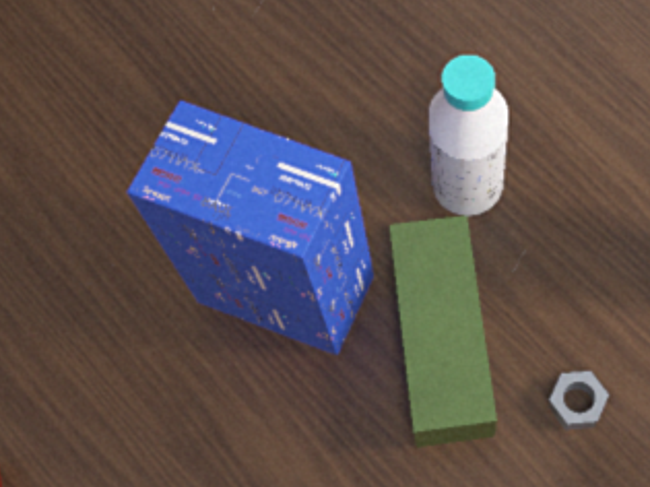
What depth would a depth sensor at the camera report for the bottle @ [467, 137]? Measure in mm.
650mm.
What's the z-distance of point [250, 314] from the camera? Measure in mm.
713mm.
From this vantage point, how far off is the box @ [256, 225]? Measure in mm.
574mm.
